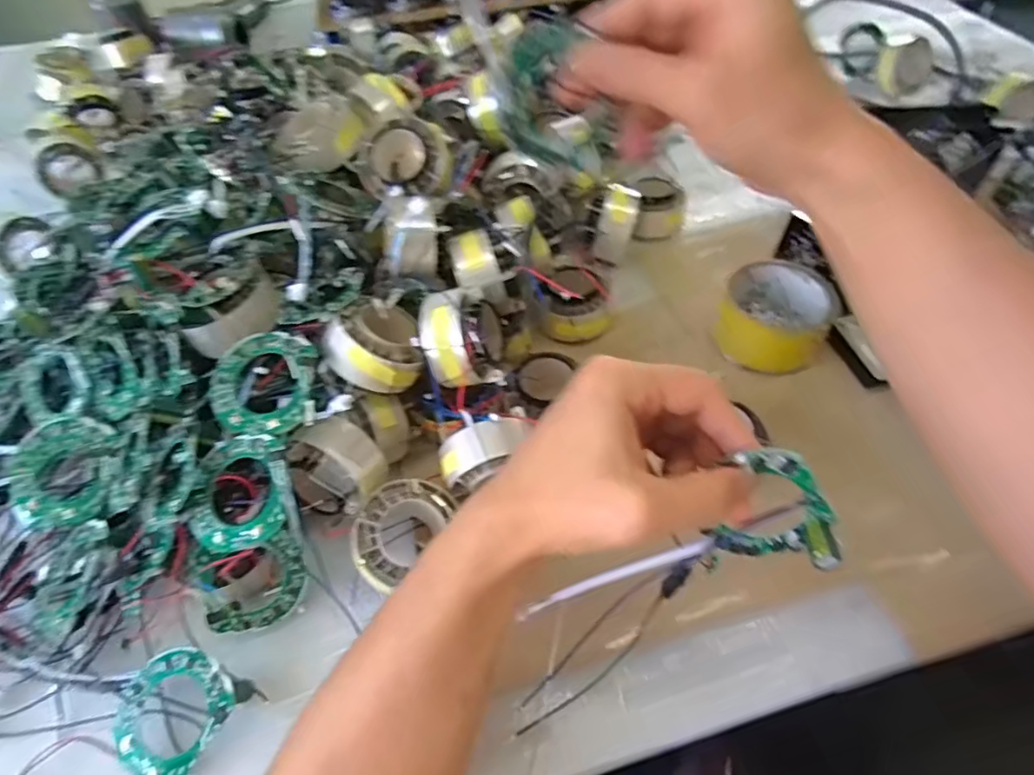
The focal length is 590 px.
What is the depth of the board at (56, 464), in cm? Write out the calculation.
Endpoints: (7, 471), (115, 472)
True size: about 6.9 cm
Size in pixels = sqrt((115 - 7)^2 + (472 - 471)^2) = 108 px
Distance from the camera = focal length * true size / size in pixels = 590 * 6.9 / 108 = 37.7 cm
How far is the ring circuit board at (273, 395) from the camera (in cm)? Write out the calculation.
Endpoints: (210, 384), (313, 384)
True size: about 6.4 cm
Size in pixels = 313 - 210 = 103 px
Distance from the camera = focal length * true size / size in pixels = 590 * 6.4 / 103 = 36.7 cm
